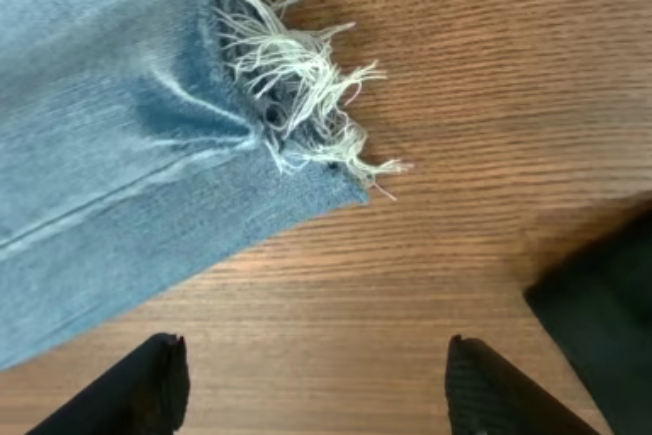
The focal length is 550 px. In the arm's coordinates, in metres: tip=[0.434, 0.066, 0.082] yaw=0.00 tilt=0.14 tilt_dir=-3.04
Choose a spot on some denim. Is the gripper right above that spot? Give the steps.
Denim: pixel (28, 170)
Where the gripper would land: (356, 150)
Gap right in the image ≈ -0.118 m
Gap up in the image ≈ -0.016 m
Image right, in the arm's axes = (cos(yaw), sin(yaw)) = (cos(0.00), sin(0.00)) = (1.000, 0.000)
Image up, in the arm's axes = (-sin(yaw), cos(yaw)) = (0.000, 1.000)
Move = gap right × image right + gap up × image up = -0.118 × (1.000, 0.000) + (-0.016) × (0.000, 1.000) = (-0.118, -0.016) m
New position = tip + move = (0.434, 0.066) + (-0.118, -0.016) = (0.316, 0.050) m
Distance to move = √((-0.118)² + (-0.016)²) = 0.119 m
Lined up (within 0.02 m)? 0.119 ≥ 0.02, so no
